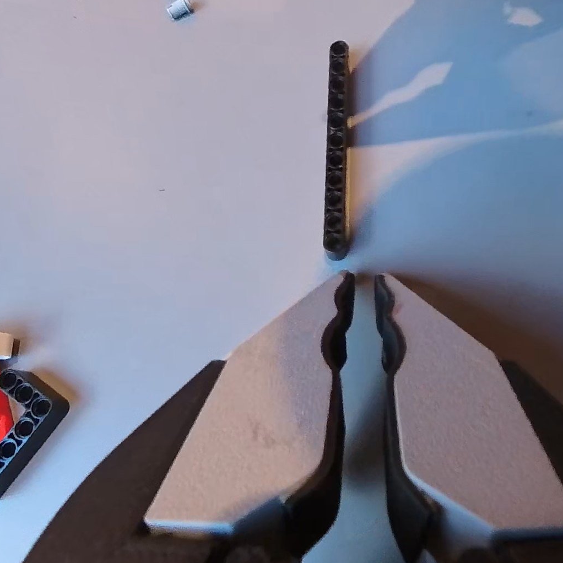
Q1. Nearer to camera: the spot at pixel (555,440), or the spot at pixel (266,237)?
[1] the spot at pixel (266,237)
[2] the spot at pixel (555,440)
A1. [2]

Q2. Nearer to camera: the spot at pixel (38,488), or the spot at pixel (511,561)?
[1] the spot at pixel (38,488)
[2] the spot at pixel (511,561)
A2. [2]

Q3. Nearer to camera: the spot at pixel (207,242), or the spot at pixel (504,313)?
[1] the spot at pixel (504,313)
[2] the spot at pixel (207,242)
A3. [1]

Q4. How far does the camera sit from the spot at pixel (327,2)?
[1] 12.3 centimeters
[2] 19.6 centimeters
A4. [2]

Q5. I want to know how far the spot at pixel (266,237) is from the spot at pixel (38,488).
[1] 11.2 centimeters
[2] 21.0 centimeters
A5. [1]

